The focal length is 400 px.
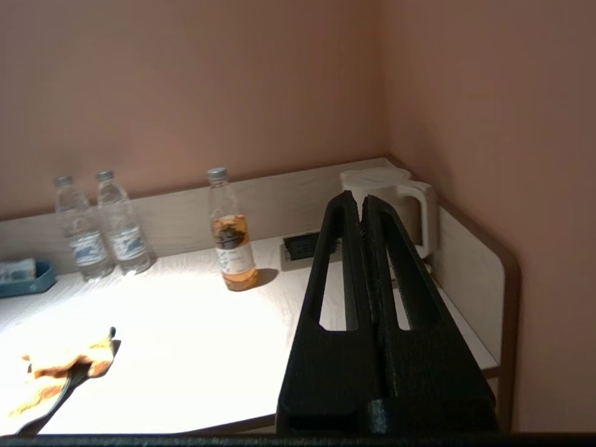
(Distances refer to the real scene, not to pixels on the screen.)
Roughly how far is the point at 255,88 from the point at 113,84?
0.282 m

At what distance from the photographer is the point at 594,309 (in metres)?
0.345

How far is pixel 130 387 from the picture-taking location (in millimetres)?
586

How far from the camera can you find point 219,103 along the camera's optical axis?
0.871 metres

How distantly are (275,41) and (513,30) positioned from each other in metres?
0.539

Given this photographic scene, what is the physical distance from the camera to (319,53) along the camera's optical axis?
841 millimetres

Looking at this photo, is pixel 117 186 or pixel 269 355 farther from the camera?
pixel 117 186

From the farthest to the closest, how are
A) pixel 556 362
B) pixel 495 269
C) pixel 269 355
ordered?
pixel 269 355 → pixel 495 269 → pixel 556 362

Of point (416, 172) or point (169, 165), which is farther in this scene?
point (169, 165)

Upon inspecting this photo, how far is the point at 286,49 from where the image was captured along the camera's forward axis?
83.4 cm

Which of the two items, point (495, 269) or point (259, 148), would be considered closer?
point (495, 269)

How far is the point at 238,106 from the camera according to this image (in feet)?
2.873

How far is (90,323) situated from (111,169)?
338 mm

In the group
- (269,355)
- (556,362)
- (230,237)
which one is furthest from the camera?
(230,237)

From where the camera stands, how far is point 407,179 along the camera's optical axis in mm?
643

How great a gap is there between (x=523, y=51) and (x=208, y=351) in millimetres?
570

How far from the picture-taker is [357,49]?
0.841m

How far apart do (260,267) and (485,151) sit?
20.20 inches

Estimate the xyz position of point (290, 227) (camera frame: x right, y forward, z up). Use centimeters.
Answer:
(-1.7, 97.4, -0.9)

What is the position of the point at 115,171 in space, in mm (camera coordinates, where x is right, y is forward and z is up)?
(-399, 918, 115)

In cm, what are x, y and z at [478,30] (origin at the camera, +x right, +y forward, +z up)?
(21.0, 45.0, 22.5)

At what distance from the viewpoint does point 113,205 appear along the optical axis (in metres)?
0.865

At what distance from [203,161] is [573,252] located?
75.1cm
